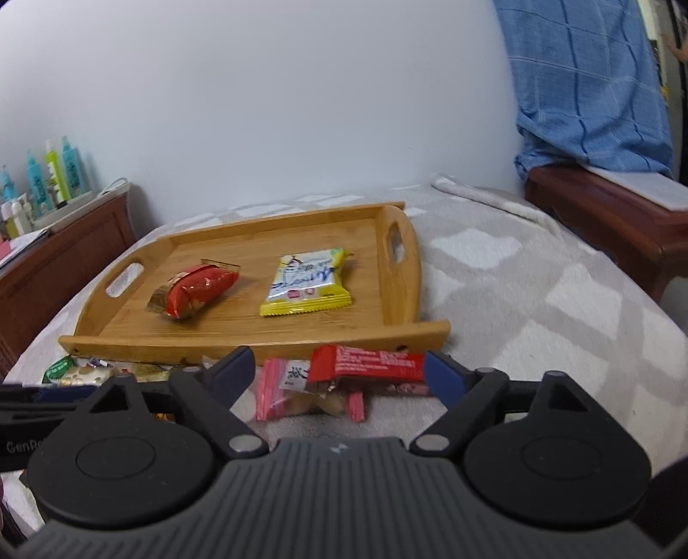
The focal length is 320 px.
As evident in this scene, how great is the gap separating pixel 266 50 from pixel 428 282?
0.598 m

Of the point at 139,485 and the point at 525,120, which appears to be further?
the point at 525,120

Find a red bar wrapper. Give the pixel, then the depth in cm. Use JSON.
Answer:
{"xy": [366, 363], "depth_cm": 18.3}

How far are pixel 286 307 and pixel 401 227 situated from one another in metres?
0.137

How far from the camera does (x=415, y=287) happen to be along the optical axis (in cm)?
23.1

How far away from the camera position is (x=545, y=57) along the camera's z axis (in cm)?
43.6

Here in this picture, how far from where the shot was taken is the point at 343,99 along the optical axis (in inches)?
23.84

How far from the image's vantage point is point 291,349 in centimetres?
20.9

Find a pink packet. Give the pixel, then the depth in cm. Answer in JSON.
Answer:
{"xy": [280, 387], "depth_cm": 18.9}

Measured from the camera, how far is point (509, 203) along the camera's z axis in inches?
17.15

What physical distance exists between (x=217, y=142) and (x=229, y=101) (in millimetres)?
99

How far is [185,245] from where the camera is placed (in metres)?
0.446

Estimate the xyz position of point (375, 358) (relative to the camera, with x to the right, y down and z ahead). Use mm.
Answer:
(21, 51, 188)

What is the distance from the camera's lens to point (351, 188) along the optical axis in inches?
27.73

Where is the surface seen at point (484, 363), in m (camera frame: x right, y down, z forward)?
(0.100, 0.062, 0.201)

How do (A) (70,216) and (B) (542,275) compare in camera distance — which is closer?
(B) (542,275)

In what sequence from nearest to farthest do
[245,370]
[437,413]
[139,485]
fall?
[139,485]
[245,370]
[437,413]

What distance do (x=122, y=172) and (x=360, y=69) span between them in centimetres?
66.0

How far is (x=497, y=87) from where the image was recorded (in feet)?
1.817
